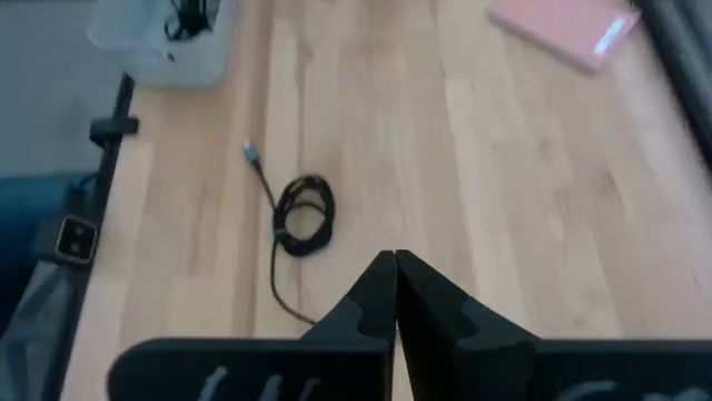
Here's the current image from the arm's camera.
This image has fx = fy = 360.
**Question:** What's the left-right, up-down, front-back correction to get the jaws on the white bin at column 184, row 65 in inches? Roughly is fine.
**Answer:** left: 9, then up: 2, then forward: 15

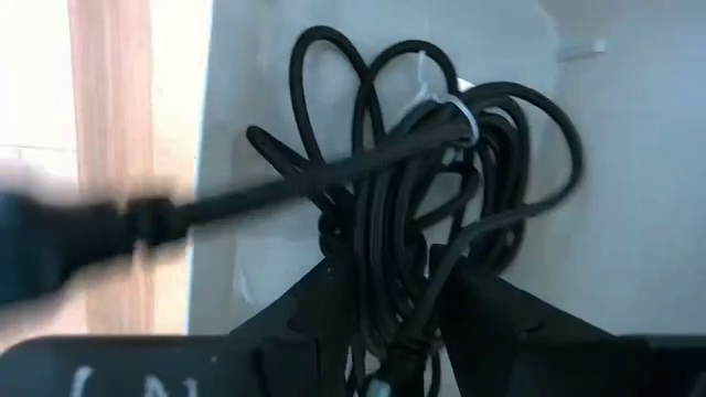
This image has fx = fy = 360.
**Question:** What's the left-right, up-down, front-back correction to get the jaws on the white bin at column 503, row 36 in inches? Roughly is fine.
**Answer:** right: 2, then up: 3, then forward: 3

